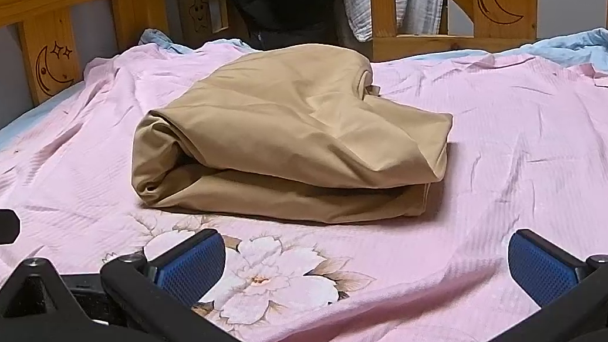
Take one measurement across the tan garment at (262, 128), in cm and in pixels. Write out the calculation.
Real size ≈ 27.9 cm
Endpoints: (143, 118), (446, 144)
Size in the image = sqrt((446 - 143)^2 + (144 - 118)^2) = 304 px
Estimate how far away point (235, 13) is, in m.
1.262
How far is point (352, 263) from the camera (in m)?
0.306
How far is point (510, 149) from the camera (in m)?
0.460
